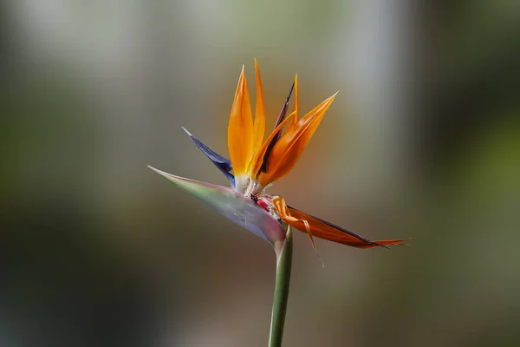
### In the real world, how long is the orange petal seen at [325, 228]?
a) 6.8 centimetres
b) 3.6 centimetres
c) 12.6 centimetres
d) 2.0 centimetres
c

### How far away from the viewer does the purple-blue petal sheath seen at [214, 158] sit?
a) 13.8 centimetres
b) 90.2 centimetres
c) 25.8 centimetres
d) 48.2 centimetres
d

